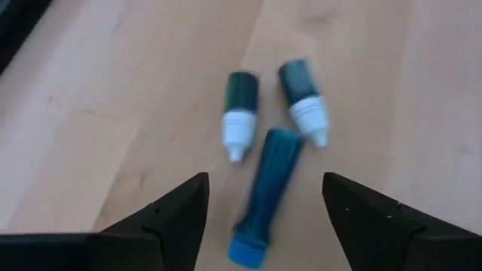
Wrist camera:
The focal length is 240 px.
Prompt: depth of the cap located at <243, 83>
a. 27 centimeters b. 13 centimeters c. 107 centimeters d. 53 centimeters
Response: b.

